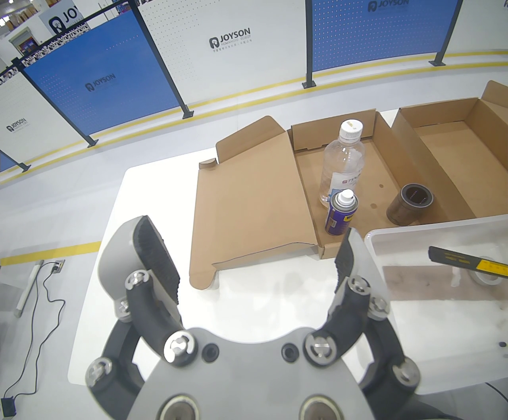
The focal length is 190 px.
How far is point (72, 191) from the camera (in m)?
2.083
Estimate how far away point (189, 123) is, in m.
2.233
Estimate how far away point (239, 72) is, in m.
2.029
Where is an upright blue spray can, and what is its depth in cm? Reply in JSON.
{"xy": [341, 212], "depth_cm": 31.0}
